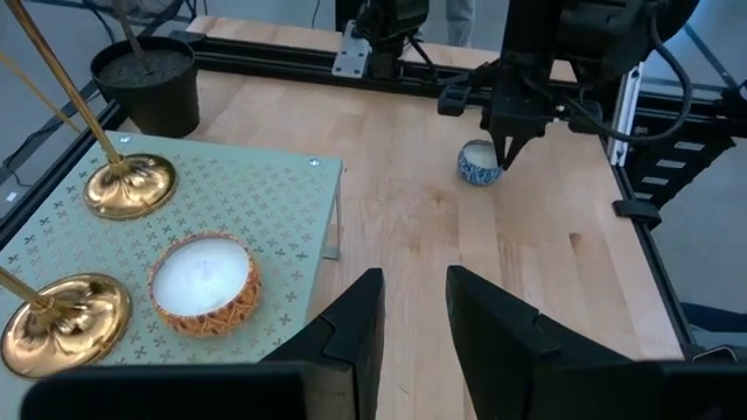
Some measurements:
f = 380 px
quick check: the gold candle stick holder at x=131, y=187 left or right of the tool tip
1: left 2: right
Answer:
1: left
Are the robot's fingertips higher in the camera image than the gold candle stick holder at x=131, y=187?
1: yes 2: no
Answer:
2: no
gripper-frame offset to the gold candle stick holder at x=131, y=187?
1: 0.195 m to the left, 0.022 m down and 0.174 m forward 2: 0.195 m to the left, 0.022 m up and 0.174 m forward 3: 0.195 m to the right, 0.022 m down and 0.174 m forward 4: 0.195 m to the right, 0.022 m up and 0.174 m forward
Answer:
1: 0.195 m to the left, 0.022 m down and 0.174 m forward
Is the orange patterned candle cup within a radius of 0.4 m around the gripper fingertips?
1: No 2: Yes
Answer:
2: Yes
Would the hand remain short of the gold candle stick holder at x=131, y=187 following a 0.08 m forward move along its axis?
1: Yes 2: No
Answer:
1: Yes
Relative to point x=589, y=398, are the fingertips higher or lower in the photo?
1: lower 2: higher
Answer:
2: higher
